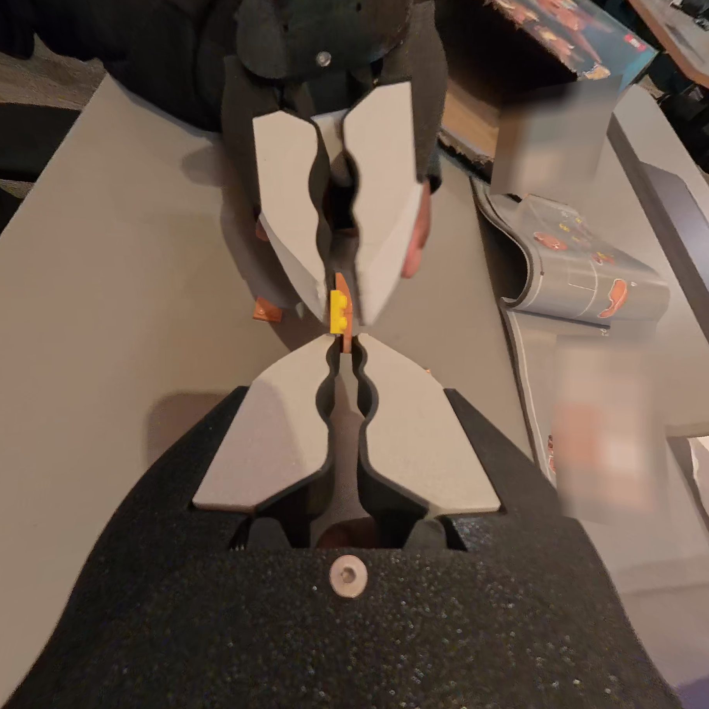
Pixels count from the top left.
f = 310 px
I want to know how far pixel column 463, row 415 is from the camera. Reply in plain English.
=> Maybe 8.7 cm.
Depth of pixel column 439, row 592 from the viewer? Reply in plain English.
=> 4.8 cm.
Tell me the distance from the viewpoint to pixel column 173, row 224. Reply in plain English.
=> Roughly 19.7 cm from the viewpoint.
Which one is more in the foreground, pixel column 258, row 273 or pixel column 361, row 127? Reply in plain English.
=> Pixel column 361, row 127, I think.
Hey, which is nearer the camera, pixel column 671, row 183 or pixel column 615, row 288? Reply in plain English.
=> Pixel column 615, row 288 is closer.
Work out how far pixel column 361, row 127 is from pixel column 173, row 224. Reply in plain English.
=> I get 13.8 cm.
